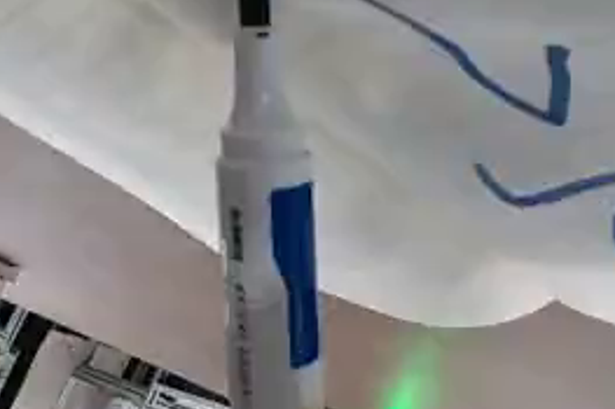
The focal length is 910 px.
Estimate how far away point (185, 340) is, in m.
0.705
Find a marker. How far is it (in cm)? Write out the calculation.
Location: (267, 195)
Endpoints: (227, 359), (318, 354)
Span in the image = √((318 - 227)² + (359 - 354)²) = 91 px
Actual span ≈ 1.3 cm
Depth = focal length × actual span / span in the image = 910 × 1.3 / 91 = 13.0 cm
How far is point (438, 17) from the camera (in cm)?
11.9
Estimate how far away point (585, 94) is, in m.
0.122
